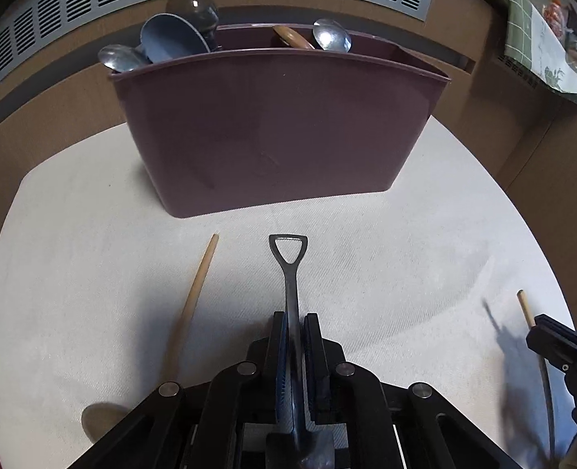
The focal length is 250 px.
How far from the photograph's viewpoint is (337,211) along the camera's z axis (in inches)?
6.64

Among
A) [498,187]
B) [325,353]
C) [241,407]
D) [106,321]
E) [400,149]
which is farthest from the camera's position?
[498,187]

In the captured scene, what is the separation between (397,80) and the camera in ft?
0.328

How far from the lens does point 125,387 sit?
0.092m

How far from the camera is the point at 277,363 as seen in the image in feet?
0.267

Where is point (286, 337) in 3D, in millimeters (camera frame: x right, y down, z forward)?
(-1, 45, 103)

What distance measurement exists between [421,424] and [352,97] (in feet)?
0.435

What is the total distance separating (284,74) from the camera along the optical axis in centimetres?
9.0

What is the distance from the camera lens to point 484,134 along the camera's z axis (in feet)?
1.373

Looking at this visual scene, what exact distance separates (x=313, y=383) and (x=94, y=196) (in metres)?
0.209

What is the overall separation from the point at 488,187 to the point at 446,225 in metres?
0.123

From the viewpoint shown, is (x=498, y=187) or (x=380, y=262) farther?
(x=498, y=187)

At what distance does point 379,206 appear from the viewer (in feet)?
0.575

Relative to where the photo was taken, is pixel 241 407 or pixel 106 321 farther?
pixel 106 321

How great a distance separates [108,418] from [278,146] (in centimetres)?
17.0

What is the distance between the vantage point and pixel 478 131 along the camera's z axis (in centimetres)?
40.8

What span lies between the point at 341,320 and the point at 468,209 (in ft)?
0.551

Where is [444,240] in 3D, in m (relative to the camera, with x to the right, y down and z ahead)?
(0.117, 0.002, 0.164)

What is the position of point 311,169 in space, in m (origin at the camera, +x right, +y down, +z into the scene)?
(0.014, -0.038, 0.144)

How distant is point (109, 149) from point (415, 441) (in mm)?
302

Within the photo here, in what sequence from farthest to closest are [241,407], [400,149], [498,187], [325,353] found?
[498,187] → [400,149] → [325,353] → [241,407]

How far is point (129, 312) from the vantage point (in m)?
0.116
